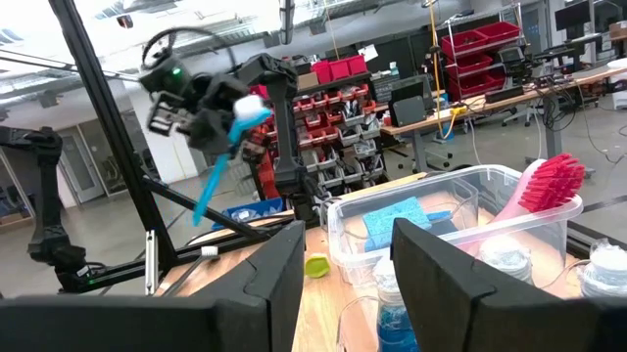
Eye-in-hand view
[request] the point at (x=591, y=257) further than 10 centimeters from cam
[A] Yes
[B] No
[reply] A
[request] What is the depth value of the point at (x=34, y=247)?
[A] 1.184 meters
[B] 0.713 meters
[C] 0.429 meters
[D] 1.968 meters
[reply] B
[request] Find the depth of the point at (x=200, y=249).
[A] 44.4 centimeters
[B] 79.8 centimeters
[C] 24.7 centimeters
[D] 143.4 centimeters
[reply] B
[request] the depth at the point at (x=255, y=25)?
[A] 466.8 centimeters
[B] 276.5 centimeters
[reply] A
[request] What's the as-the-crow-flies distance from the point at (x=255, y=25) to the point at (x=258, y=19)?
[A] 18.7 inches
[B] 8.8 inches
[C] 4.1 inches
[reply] C
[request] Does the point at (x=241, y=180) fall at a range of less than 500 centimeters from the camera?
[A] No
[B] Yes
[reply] B
